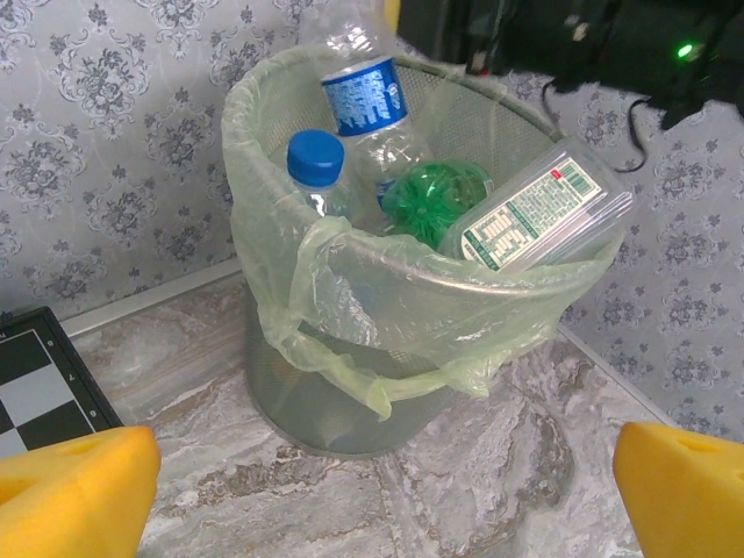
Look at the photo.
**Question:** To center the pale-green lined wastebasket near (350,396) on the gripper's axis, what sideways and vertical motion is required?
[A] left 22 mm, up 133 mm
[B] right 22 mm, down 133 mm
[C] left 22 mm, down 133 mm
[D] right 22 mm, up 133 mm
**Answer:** C

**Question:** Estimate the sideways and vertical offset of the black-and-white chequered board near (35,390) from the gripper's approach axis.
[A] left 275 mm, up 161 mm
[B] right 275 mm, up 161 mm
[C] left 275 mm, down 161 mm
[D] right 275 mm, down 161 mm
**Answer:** C

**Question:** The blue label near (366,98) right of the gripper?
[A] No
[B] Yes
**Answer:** A

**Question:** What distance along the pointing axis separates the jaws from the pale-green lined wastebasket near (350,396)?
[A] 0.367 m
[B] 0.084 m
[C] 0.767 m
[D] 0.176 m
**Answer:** D

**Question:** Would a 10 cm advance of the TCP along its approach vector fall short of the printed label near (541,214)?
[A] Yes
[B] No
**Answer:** A

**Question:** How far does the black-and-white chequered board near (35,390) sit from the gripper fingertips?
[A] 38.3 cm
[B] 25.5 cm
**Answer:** A

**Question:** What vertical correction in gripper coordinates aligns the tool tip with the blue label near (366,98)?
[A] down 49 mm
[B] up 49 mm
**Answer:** B

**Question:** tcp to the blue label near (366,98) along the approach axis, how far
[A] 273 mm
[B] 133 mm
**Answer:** A

